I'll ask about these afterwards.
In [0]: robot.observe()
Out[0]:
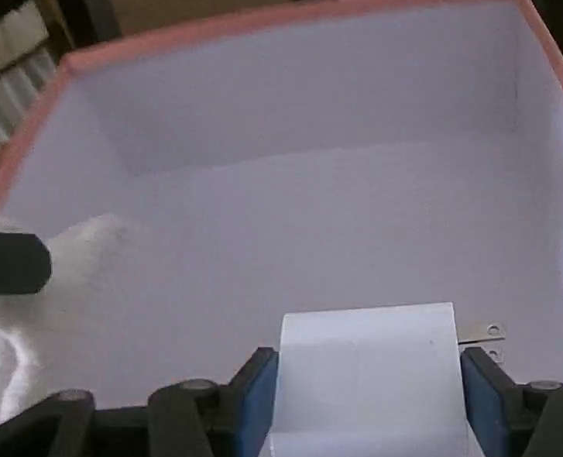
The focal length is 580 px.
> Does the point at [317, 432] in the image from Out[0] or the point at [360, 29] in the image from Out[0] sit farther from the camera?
The point at [360, 29] in the image from Out[0]
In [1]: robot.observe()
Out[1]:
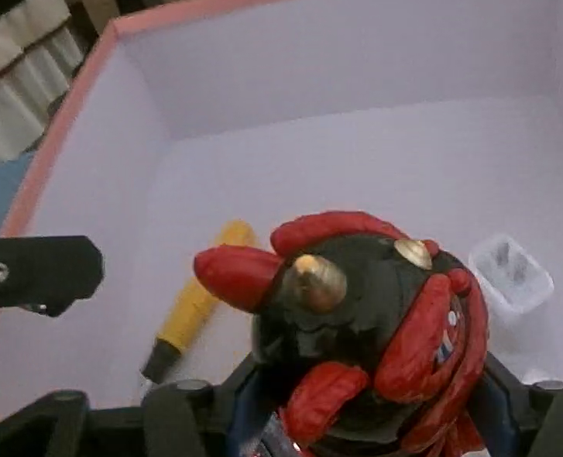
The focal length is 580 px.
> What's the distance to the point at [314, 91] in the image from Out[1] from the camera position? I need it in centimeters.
41.5 centimetres
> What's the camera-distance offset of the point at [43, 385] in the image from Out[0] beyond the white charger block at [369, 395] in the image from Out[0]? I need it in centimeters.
5.7 centimetres
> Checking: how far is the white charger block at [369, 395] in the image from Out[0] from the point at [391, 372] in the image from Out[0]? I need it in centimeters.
0.8 centimetres
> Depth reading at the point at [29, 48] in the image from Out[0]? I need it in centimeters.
91.9 centimetres
